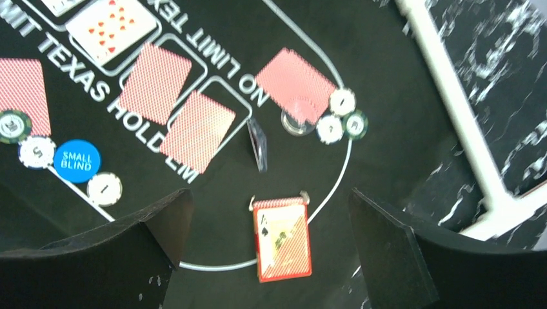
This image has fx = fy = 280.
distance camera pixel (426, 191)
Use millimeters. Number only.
405
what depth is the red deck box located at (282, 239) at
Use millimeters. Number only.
348
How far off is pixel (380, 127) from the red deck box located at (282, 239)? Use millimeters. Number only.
208
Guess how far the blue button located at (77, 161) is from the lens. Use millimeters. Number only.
328
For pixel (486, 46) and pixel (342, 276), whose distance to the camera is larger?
pixel (486, 46)
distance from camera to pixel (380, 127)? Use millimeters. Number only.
398
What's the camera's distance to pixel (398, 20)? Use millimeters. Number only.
412
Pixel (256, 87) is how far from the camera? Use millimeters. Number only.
372
